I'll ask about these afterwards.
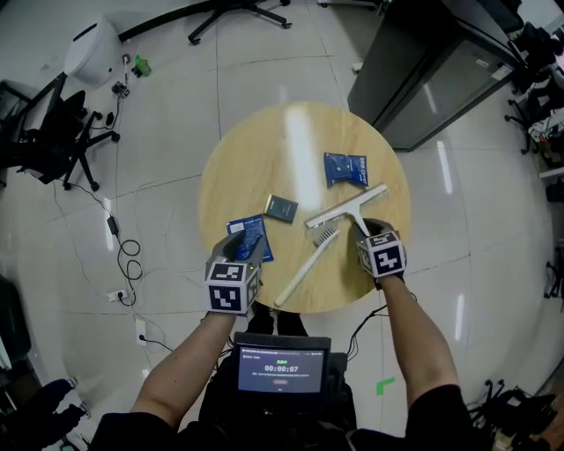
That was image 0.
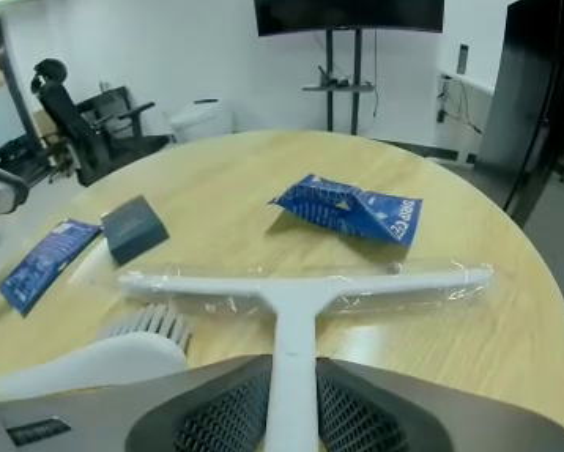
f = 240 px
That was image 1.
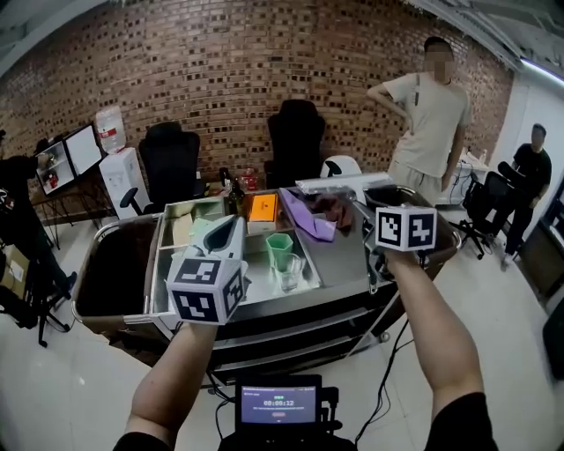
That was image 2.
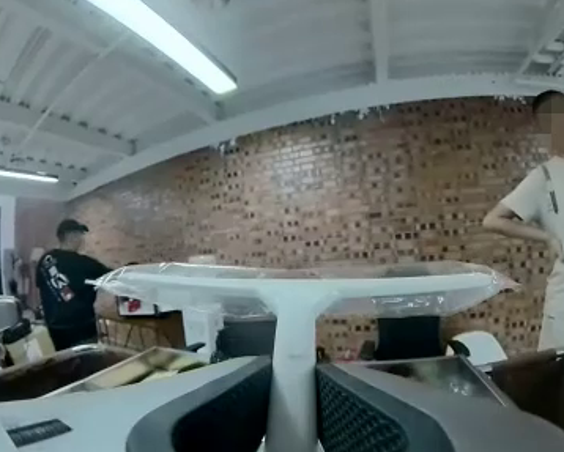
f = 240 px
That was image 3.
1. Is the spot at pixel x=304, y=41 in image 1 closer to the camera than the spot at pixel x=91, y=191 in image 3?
yep
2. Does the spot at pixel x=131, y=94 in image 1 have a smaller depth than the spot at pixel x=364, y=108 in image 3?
nope
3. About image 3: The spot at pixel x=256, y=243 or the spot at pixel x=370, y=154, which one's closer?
the spot at pixel x=370, y=154
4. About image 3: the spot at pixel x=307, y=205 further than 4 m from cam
nope
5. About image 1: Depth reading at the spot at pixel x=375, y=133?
2.90 m
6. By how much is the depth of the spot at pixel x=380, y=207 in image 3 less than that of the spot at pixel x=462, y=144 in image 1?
0.33 m
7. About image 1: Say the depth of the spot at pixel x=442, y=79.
2.20 m
